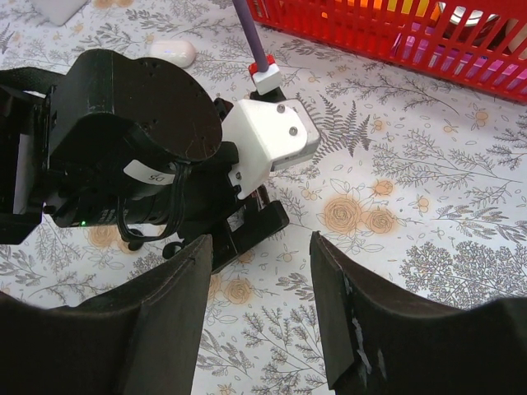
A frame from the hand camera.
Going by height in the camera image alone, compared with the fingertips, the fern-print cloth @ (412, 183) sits higher.
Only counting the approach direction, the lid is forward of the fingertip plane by 0.25 m.
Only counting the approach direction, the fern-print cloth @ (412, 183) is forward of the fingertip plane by 0.17 m.
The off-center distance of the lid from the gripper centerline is 0.19 m right.
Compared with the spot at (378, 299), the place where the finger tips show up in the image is higher.
